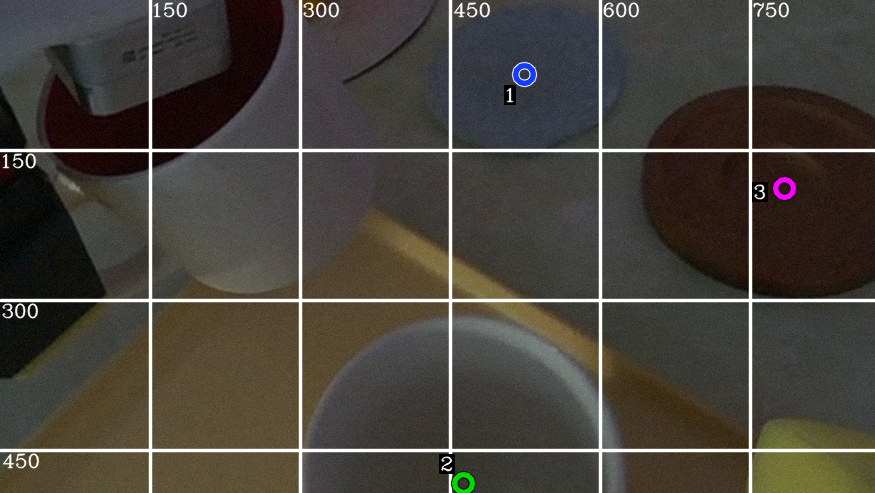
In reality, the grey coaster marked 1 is 4.0 inches wide.
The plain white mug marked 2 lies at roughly 11.0 inches from the camera.
